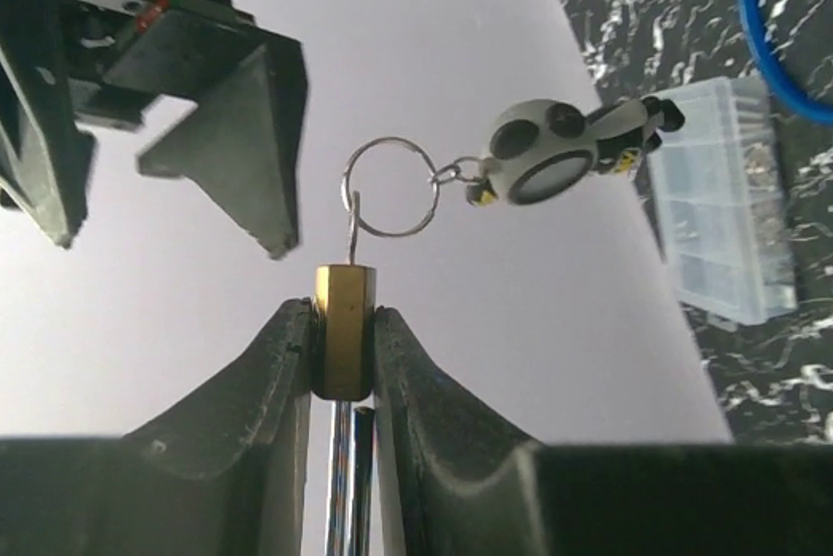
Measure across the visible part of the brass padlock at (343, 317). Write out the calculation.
True span ≈ 2.6 cm
Opposite edges: (341, 400), (345, 265)
Span in the image = √((345 − 341)² + (400 − 265)²) = 135 px
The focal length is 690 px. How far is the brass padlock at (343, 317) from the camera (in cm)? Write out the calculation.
Distance = focal length × true span ÷ span in the image = 690 × 2.6 ÷ 135 = 13.3 cm
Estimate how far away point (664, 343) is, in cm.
77.5
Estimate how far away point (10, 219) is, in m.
0.883
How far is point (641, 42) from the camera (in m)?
0.725
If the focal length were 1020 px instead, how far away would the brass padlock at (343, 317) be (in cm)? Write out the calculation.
Distance = focal length × true span ÷ span in the image = 1020 × 2.6 ÷ 135 = 19.6 cm
